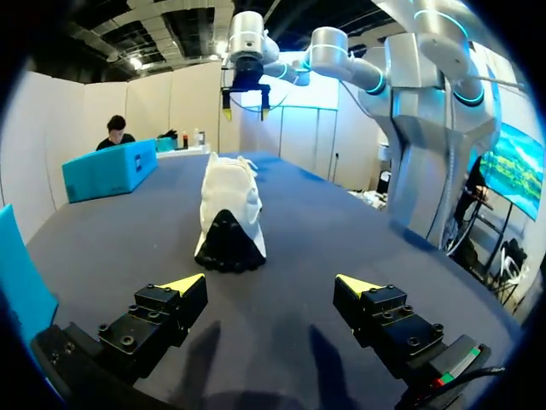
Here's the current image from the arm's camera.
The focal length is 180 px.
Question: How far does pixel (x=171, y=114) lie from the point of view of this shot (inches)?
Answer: Approximately 78.3 inches.

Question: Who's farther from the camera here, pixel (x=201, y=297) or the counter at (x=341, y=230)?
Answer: Farther: the counter at (x=341, y=230)

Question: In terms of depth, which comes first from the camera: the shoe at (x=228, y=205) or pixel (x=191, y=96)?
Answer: Pretty sure it's the shoe at (x=228, y=205).

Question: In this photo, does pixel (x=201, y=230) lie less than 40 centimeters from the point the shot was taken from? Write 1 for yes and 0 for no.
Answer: 1

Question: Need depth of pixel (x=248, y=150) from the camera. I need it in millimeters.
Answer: 2300 millimeters from the camera.

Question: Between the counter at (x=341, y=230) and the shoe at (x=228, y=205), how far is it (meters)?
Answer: Around 0.219 meters, point to point.

